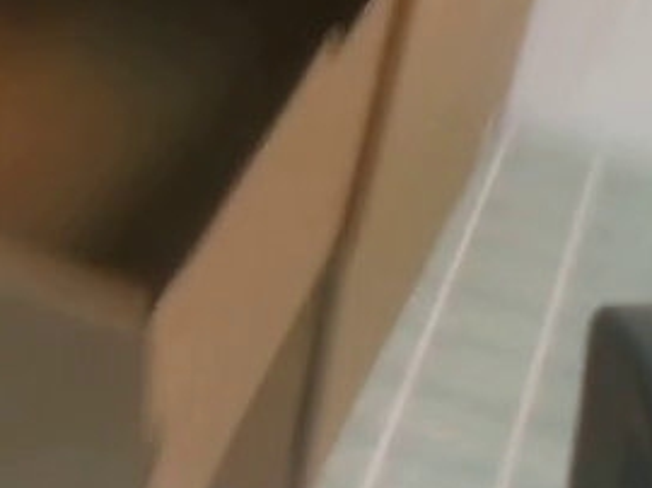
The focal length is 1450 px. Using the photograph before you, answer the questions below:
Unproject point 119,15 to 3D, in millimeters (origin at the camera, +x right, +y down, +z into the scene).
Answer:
(-76, -85, 538)

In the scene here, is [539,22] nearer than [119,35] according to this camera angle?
No

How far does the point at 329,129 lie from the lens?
1.258 feet

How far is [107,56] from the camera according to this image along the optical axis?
517mm

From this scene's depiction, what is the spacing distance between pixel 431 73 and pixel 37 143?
13.3 cm

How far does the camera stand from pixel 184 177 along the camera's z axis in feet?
1.56

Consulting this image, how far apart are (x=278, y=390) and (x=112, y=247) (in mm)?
93

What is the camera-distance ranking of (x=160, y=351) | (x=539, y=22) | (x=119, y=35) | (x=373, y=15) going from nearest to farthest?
(x=160, y=351), (x=373, y=15), (x=119, y=35), (x=539, y=22)

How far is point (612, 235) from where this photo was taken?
2.483ft

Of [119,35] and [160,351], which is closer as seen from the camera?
[160,351]

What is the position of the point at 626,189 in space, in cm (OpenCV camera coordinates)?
(15.5, -2.9, 79.1)

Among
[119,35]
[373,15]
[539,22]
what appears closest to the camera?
[373,15]

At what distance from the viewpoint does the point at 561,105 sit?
80.2 cm

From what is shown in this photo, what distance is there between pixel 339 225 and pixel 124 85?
0.10 metres

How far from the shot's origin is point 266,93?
51.6cm

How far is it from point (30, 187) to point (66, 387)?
172 millimetres

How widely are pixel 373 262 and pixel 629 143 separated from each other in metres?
0.32

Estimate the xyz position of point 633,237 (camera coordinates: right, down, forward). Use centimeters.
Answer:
(15.1, -0.4, 75.8)

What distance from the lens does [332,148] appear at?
0.40 meters

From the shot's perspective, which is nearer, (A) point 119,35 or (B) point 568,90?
(A) point 119,35

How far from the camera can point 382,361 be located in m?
0.65

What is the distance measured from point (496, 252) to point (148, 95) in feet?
0.90

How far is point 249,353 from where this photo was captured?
15.37 inches
